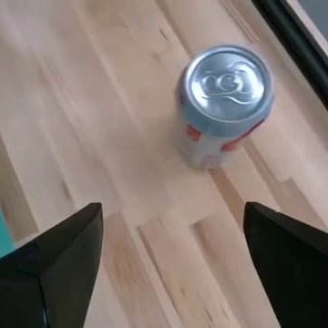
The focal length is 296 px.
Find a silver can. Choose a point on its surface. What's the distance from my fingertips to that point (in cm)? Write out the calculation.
Where the fingertips would meet: at (178, 214), depth ≈ 10.9 cm
Silver can: at (226, 104), depth ≈ 18.3 cm
Ahead = object depth - fingertip depth = 18.3 - 10.9 = 7.4 cm
Right of the fingertips ≈ 3.7 cm
Down from the fingertips ≈ -5.5 cm
Straight-line distance = √(ahead² + right² + down²) = √(7.4² + 3.7² + (-5.5)²) = 9.9 cm
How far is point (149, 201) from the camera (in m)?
0.29
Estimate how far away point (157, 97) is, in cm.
31.8
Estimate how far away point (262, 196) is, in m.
0.29
